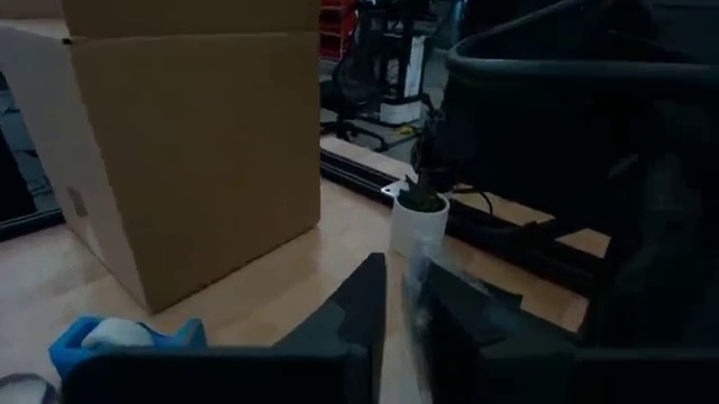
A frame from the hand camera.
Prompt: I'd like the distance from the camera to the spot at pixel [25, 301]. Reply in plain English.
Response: Looks like 39.4 cm.

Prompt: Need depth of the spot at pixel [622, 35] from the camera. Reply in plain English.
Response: 18.7 cm.

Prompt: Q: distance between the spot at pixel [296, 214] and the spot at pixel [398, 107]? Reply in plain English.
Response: 288.4 cm or so.

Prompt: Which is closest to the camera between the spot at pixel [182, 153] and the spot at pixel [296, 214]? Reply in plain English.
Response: The closer one is the spot at pixel [182, 153].

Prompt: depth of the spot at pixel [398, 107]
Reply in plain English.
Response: Around 321.8 cm.

